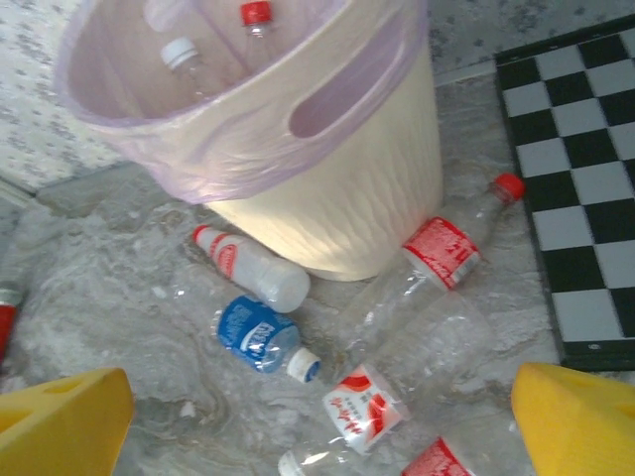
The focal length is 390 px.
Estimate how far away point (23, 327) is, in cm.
64.7
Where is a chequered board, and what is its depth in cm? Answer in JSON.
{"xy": [585, 198], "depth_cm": 34.8}
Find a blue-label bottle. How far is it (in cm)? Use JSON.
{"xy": [253, 332], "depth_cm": 39.9}
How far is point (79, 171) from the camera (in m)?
0.796
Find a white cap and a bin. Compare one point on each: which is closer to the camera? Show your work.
White cap: pixel (180, 49), depth ≈ 35.8 cm
Bin: pixel (327, 188), depth ≈ 28.3 cm
Comparison: 28.3 < 35.8
Closer: bin
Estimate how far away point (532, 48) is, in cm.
44.2
